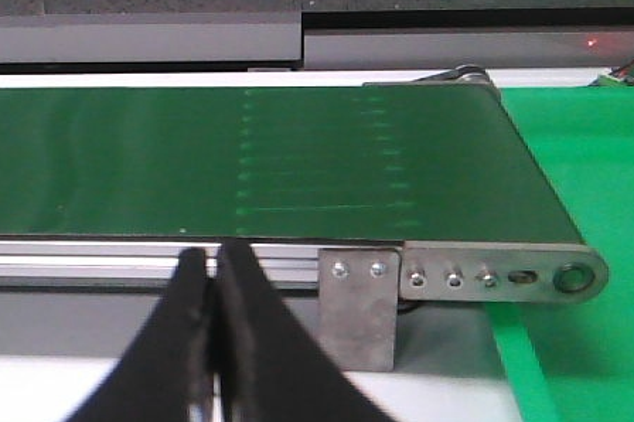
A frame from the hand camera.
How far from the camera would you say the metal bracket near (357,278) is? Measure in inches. Around 11.9 inches.
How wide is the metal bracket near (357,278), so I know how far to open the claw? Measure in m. Around 0.033 metres.
